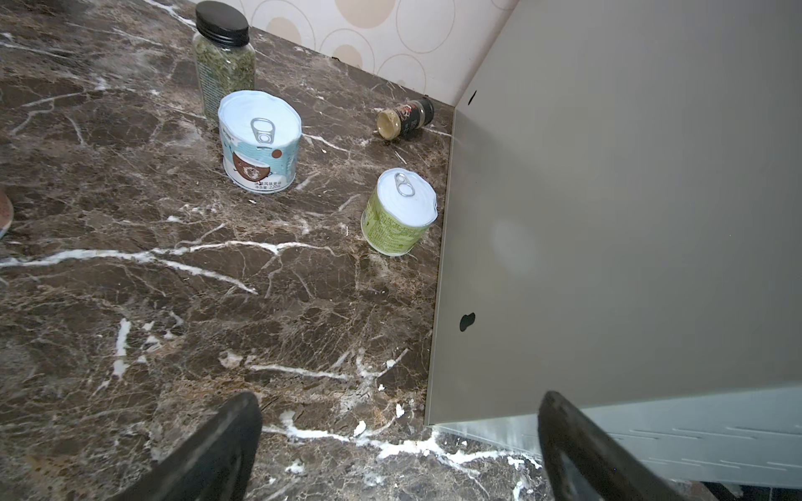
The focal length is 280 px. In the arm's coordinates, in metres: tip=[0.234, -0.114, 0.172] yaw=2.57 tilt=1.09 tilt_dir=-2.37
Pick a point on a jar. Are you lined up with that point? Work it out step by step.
Jar: at (224, 51)
Spot straight below the gripper: (309, 435)
Error right in the image ≈ -0.138 m
Error up in the image ≈ 0.283 m
Image right, in the arm's axes = (cos(yaw), sin(yaw)) = (cos(2.57), sin(2.57)) = (-0.841, 0.541)
Image up, in the arm's axes = (-sin(yaw), cos(yaw)) = (-0.541, -0.841)
Move = error right · image right + error up · image up = -0.138 · (-0.841, 0.541) + 0.283 · (-0.541, -0.841) = (-0.037, -0.313) m
Goal = tip + move = (0.234, -0.114) + (-0.037, -0.313) = (0.197, -0.427) m
Length of the move = √((-0.037)² + (-0.313)²) = 0.315 m
Lined up (within 0.02 m)? 0.315 ≥ 0.02, so no
